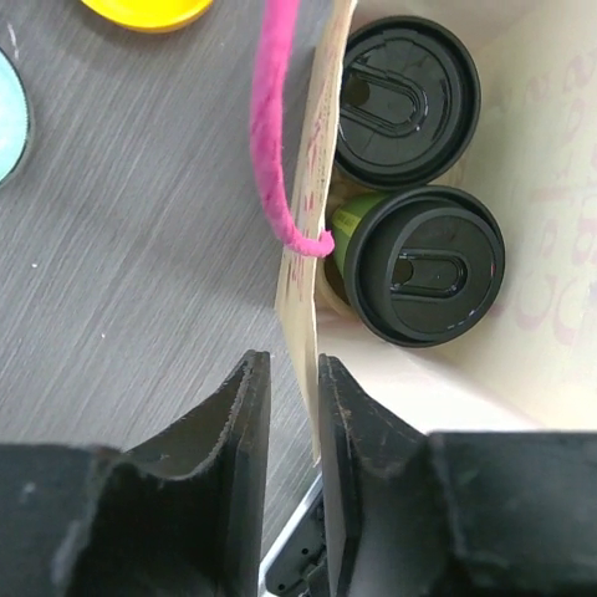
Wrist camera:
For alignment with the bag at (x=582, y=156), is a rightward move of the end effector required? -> Yep.
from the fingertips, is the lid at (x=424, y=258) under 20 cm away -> Yep.
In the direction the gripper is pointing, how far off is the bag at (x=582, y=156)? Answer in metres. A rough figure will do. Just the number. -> 0.10
